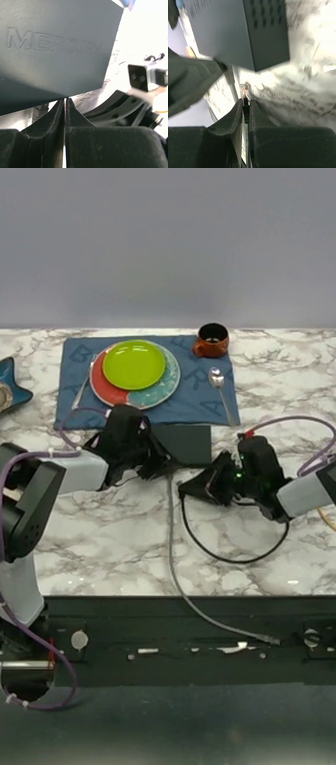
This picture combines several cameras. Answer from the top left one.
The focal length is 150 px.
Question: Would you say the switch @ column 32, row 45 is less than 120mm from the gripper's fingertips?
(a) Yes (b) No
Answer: a

